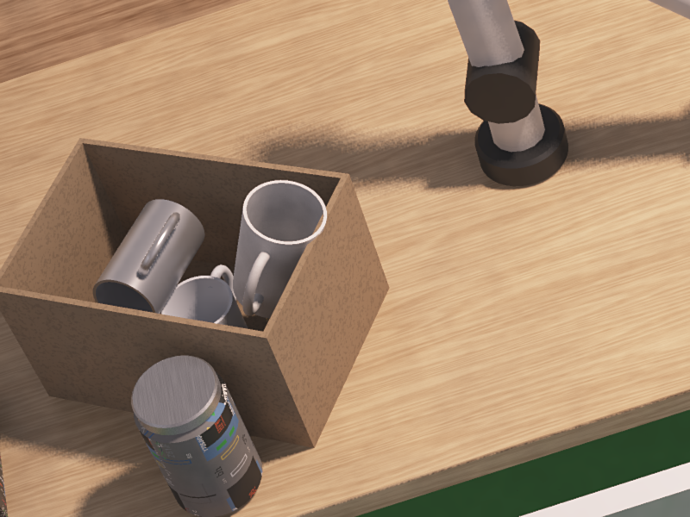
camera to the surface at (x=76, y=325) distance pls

1.99 m

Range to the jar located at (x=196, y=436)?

1.88 m

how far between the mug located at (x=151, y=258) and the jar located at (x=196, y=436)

0.19 m

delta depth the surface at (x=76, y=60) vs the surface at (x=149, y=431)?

0.57 m

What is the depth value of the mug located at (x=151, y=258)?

1.97 m

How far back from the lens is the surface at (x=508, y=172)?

2.14 m

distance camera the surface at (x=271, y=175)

2.03 m

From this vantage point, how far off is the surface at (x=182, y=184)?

2.10 m

